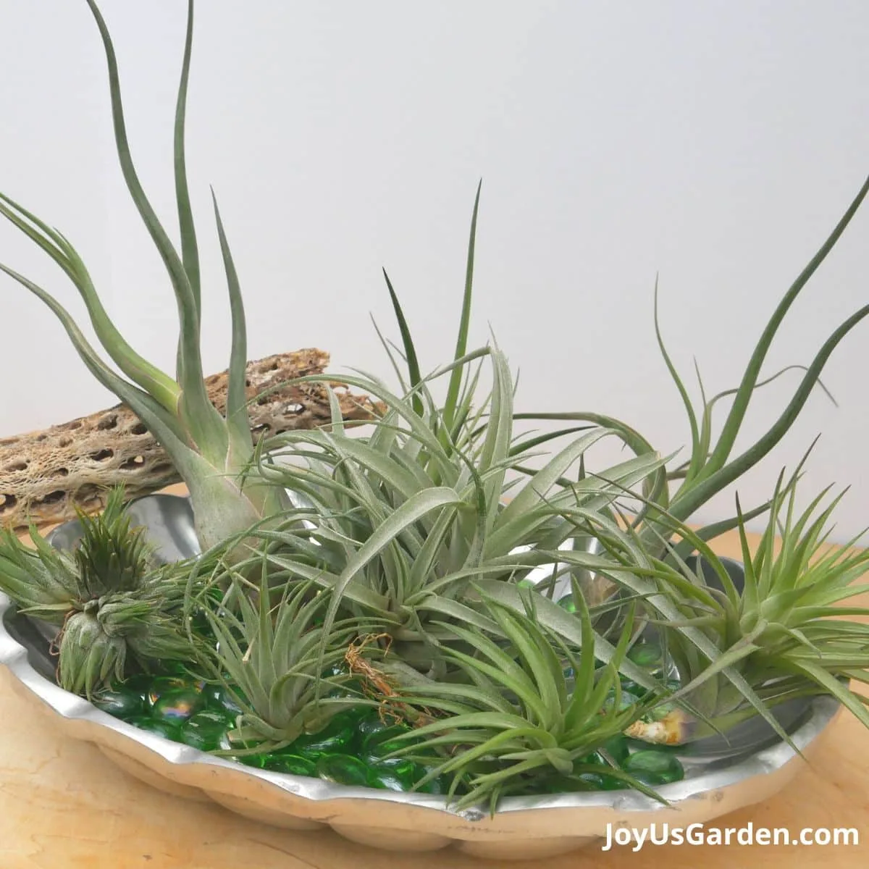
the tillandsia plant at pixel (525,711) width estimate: 70 mm
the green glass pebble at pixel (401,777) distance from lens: 394 mm
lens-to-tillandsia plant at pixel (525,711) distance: 394 mm
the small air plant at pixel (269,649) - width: 56 mm
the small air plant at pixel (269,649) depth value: 394 mm
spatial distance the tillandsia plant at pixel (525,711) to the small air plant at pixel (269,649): 69 mm
